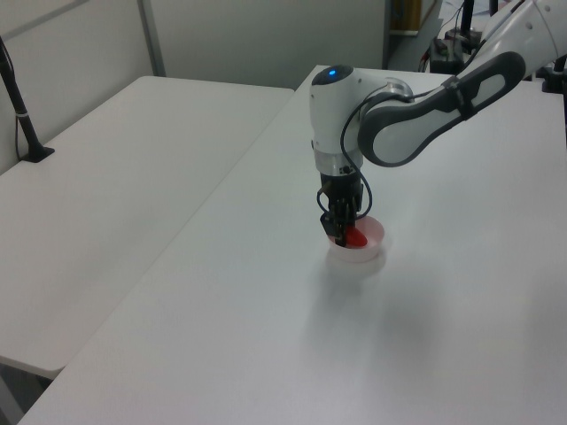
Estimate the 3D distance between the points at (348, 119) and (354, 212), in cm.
22.7
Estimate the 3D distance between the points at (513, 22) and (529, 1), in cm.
3.8
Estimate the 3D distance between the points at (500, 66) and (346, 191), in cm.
33.2
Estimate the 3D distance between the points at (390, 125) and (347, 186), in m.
0.196
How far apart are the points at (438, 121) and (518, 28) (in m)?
0.169
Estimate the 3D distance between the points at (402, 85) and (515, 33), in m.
0.185
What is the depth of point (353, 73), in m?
0.865
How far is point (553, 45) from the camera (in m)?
0.775
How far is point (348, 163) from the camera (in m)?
0.936
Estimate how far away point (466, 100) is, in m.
0.784
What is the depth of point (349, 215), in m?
1.079
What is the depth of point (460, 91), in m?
0.778
